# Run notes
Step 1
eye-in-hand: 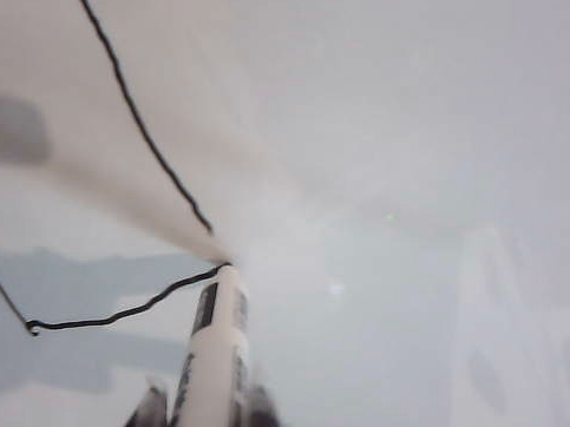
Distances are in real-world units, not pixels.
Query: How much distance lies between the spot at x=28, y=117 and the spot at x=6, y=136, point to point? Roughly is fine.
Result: 14 millimetres.
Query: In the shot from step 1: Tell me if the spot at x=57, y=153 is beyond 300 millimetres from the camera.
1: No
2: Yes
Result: 1
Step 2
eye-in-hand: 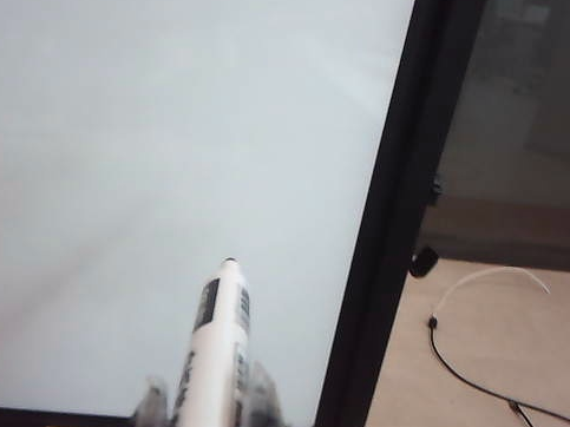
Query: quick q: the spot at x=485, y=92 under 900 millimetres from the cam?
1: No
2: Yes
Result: 1
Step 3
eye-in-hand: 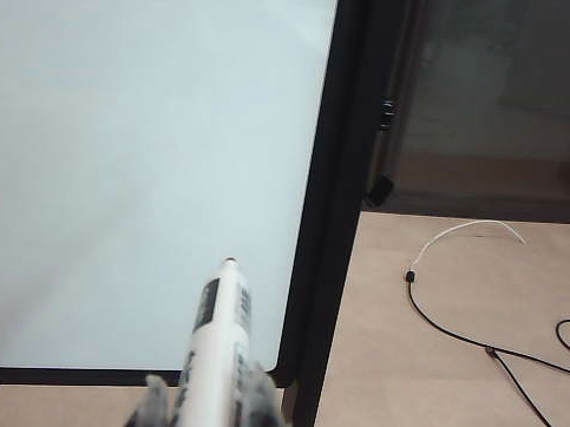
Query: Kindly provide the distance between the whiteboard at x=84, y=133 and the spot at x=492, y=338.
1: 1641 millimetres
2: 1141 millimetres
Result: 1
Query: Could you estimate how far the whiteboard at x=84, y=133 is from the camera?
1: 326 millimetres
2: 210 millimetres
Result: 1
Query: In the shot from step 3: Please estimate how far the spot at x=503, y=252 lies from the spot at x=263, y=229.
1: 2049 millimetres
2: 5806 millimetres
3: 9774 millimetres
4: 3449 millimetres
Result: 1
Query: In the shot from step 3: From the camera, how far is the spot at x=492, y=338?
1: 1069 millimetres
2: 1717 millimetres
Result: 2
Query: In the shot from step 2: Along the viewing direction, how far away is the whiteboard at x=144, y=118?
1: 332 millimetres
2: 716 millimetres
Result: 1
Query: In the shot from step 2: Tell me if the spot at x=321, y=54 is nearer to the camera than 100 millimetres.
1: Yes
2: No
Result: 2
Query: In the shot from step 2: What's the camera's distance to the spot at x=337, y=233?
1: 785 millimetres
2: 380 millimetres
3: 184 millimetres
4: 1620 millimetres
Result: 2
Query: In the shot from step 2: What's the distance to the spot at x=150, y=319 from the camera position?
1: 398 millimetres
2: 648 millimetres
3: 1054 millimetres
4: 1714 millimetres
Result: 1
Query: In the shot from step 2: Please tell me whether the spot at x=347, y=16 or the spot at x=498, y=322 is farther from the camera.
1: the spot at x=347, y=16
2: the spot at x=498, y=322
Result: 2
